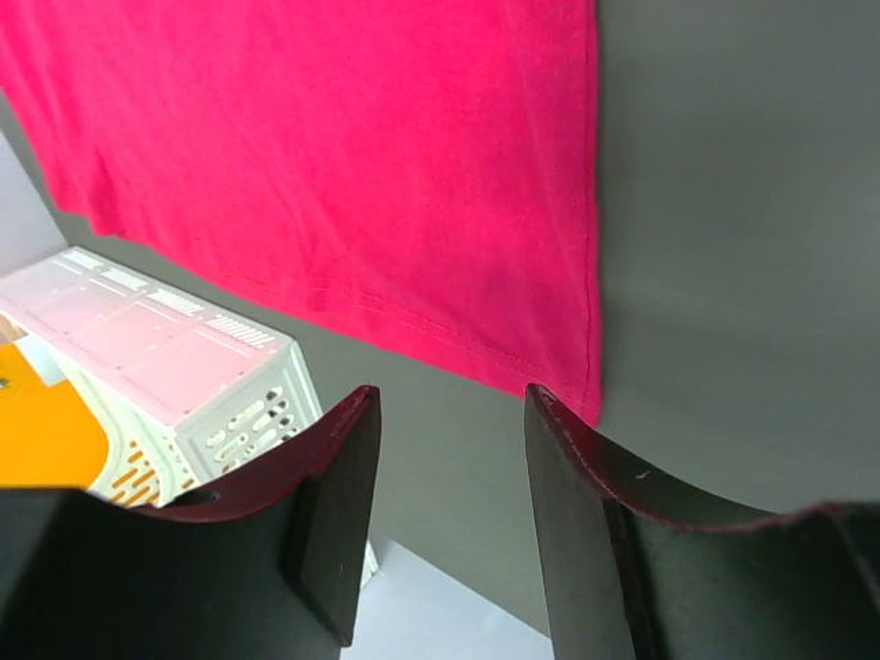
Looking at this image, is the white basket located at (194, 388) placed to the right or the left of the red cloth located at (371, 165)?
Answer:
left
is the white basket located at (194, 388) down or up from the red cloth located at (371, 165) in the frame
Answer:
down
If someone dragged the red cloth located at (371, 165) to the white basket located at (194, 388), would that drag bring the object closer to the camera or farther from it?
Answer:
farther
